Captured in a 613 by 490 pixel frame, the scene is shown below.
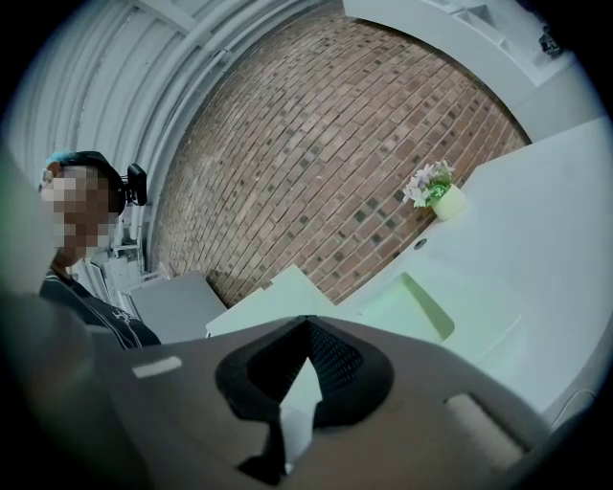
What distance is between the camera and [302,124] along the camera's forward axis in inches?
23.35

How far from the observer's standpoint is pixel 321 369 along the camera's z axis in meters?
0.08

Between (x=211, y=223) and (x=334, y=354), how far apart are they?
1054 mm

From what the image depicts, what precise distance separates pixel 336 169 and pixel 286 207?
11.32 inches

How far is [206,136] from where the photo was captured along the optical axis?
2.585 ft

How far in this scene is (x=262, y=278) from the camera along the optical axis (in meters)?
0.80

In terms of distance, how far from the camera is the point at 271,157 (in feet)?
2.19

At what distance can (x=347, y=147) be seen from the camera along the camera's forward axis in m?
0.56

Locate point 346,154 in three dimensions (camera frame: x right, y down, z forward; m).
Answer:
(0.174, -0.392, 0.563)

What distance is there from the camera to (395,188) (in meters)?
0.53

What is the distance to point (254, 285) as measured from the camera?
2.727ft

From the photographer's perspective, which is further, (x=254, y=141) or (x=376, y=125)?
(x=254, y=141)

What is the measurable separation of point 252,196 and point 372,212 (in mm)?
604

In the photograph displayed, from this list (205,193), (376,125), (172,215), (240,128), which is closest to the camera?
(376,125)

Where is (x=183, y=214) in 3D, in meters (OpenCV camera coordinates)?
(-1.013, -0.243, 0.976)

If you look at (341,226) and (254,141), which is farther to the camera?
(254,141)

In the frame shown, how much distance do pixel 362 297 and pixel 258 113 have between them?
109.1cm
